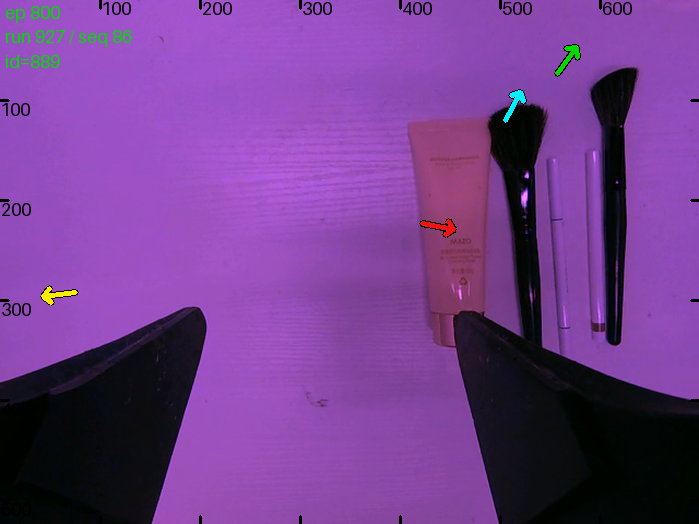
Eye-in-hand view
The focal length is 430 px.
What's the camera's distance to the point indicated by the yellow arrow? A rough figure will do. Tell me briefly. 302 mm.
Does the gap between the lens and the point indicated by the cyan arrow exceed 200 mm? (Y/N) Y.
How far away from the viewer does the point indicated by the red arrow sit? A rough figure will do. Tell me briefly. 261 mm or so.
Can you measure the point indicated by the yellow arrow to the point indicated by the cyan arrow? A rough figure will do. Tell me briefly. Just about 356 mm.
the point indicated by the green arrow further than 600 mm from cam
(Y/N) N.
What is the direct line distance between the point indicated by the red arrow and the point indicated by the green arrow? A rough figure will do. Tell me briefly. My estimate is 141 mm.
